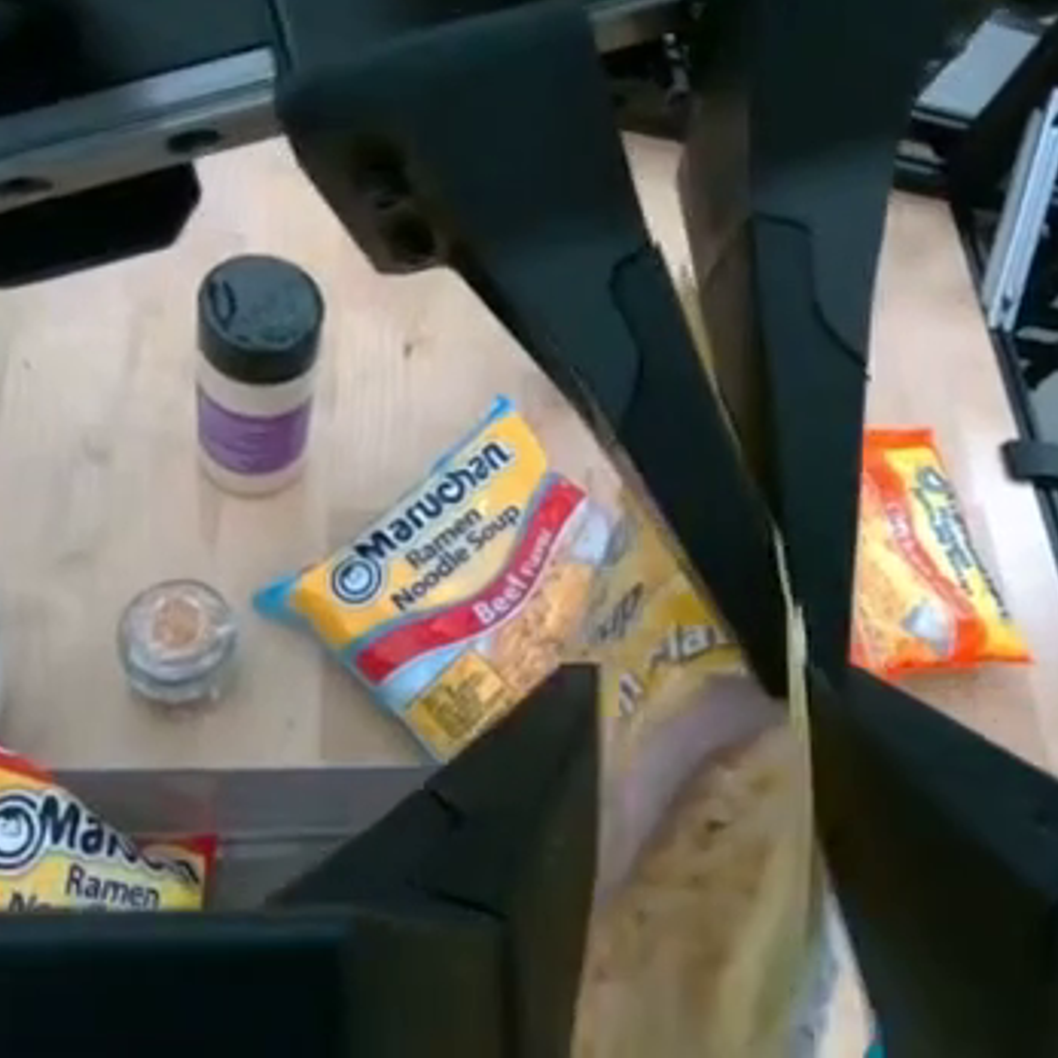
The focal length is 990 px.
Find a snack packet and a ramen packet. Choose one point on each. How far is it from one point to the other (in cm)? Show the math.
Snack packet: pixel (931, 614), depth ≈ 48.4 cm
Ramen packet: pixel (443, 602), depth ≈ 40.2 cm
Offset across the image ≈ 22.6 cm
Depth offset = 48.4 − 40.2 = 8.2 cm
Distance = √(offset across the image² + depth offset²) = √(22.6² + 8.2²) = 24.0 cm
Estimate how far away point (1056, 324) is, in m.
0.827
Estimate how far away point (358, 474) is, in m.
0.461
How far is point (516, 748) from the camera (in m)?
0.082
